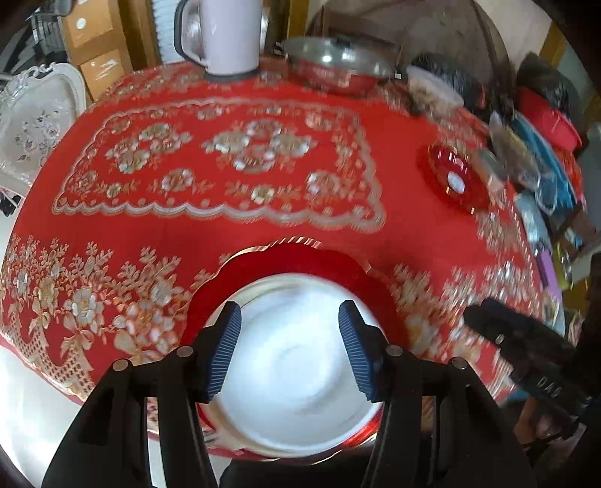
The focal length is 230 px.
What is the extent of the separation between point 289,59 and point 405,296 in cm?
50.7

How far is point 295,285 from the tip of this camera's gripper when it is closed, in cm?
4.5

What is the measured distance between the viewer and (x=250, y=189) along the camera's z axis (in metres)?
0.290

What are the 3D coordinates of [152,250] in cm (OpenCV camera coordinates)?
(-16.4, 0.5, 24.2)

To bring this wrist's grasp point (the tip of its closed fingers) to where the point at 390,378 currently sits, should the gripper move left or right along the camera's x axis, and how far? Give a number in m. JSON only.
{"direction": "right", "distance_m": 0.034}

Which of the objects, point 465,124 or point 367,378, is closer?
point 367,378

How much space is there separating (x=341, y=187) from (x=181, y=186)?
219 millimetres

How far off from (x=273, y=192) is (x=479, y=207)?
365mm

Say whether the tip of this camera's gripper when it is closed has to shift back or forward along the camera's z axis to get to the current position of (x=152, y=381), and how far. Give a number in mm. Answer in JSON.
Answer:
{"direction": "back", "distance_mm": 70}

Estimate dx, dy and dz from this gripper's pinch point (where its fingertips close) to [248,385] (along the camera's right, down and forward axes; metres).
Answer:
(-0.030, 0.068, 0.017)

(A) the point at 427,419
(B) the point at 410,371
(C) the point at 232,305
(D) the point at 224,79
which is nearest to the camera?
(B) the point at 410,371

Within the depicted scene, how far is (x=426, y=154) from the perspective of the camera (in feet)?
1.224

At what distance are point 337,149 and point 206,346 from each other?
1.119ft

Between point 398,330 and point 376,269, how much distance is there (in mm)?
91

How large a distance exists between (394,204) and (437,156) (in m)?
0.180

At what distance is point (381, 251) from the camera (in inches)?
10.70

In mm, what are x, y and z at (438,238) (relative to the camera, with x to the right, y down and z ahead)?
(219, -12, 291)

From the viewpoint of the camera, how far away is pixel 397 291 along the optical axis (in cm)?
25.2

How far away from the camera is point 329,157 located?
330 mm

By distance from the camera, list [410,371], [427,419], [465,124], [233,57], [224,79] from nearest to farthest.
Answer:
[410,371] → [427,419] → [233,57] → [224,79] → [465,124]

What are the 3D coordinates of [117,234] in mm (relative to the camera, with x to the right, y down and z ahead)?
(-229, -16, 246)

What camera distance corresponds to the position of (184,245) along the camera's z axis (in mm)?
250

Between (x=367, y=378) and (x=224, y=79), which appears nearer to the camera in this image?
(x=367, y=378)

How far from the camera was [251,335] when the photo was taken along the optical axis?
0.160 m

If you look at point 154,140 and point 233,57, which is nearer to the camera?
point 154,140

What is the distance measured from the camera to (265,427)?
132 millimetres

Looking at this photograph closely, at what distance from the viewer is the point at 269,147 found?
325mm
